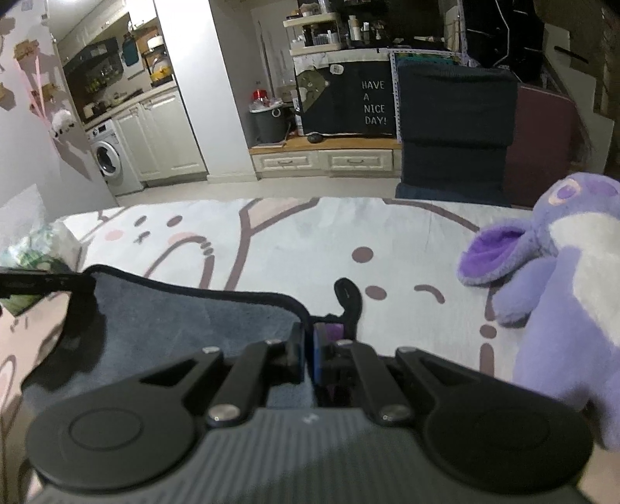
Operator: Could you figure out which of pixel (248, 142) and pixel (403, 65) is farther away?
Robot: Pixel (248, 142)
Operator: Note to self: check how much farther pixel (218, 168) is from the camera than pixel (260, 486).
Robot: 208 cm
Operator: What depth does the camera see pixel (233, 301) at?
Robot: 19 cm
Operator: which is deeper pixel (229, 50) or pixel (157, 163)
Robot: Pixel (157, 163)
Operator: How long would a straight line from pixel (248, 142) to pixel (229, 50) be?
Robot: 70 cm
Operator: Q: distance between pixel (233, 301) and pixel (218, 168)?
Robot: 218 cm
